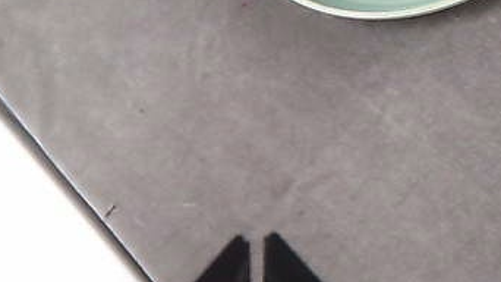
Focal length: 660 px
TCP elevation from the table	199 mm
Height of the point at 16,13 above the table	0 mm
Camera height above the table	316 mm
